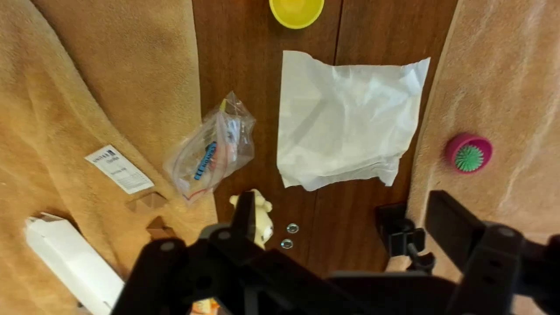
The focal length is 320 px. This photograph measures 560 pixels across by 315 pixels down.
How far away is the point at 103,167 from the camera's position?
452 millimetres

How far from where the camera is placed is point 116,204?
1.591ft

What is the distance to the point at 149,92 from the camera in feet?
1.36

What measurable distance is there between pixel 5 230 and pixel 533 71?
2.687 feet

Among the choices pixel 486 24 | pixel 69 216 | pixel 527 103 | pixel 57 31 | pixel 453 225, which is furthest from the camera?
pixel 69 216

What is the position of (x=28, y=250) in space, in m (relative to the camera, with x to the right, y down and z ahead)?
(-0.421, 0.151, 0.532)

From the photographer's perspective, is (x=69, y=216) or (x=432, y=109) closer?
(x=432, y=109)

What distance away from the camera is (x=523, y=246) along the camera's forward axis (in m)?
0.11

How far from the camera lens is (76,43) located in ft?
1.25

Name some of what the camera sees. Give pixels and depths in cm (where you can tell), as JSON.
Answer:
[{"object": "clear plastic bag", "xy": [214, 148]}, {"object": "dark brown table", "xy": [345, 236], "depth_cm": 56.6}, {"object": "napkin", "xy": [349, 123], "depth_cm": 44.1}, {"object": "pink bowl", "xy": [469, 153], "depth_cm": 46.0}]

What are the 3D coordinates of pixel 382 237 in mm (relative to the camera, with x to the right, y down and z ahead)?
(163, 128, 526)

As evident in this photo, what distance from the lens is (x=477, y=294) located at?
77 millimetres

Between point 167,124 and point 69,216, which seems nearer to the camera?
point 167,124

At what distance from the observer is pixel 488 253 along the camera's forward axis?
9.6cm

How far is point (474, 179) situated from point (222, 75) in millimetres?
425

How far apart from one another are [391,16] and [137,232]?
1.587ft

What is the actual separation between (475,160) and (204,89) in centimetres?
39.3

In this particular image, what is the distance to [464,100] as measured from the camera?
0.45 meters
